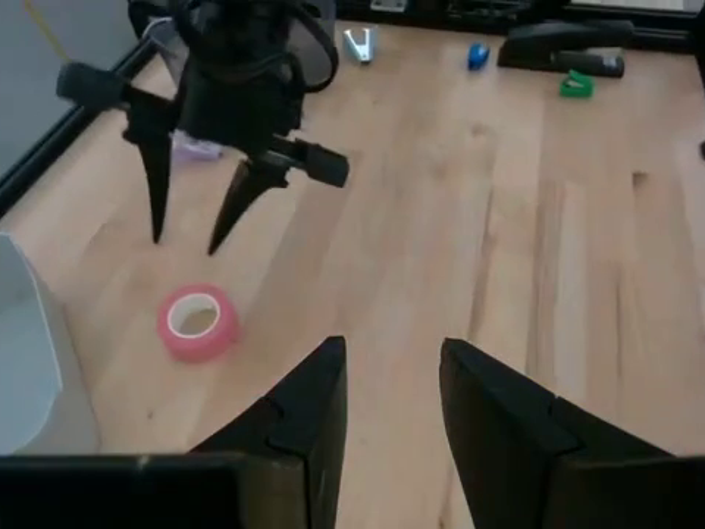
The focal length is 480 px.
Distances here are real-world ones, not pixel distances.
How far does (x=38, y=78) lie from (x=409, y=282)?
8.428 feet

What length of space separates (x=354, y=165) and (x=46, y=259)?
12.69 inches

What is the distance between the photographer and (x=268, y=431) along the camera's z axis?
6.4 cm

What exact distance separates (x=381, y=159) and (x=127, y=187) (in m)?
0.277

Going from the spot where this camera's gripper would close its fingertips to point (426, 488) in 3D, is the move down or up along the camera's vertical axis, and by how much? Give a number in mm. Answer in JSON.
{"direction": "down", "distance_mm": 132}

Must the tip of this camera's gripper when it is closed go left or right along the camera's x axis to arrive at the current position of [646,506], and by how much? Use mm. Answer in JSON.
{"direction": "right", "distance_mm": 18}

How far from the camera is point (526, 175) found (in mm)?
502

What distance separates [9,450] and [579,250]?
1.626 feet

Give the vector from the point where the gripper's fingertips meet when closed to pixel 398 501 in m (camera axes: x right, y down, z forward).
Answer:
(0.022, 0.139, 0.207)

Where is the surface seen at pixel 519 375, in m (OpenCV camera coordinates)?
(0.029, 0.020, 0.084)

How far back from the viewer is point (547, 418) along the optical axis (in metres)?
0.068

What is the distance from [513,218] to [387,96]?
236mm

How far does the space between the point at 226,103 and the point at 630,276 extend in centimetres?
36.5

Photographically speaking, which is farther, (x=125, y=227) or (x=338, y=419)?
(x=125, y=227)

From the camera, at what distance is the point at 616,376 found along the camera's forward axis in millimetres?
365

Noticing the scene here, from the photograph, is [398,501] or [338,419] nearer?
[338,419]

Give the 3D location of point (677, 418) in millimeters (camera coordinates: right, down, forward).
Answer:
(237, 112, 345)

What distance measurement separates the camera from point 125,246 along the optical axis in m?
0.459

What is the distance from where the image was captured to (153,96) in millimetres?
283

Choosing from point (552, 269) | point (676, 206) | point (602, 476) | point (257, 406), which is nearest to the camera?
point (602, 476)

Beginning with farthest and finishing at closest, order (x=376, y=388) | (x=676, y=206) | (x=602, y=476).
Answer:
(x=676, y=206) > (x=376, y=388) > (x=602, y=476)

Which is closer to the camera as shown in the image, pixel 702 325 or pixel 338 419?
pixel 338 419

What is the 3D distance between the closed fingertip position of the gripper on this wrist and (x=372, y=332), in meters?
0.288

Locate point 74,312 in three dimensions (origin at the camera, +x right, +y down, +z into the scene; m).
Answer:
(-0.246, 0.042, 0.414)

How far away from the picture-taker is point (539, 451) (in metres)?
0.061

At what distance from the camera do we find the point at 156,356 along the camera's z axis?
0.387 m

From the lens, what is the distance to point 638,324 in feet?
1.285
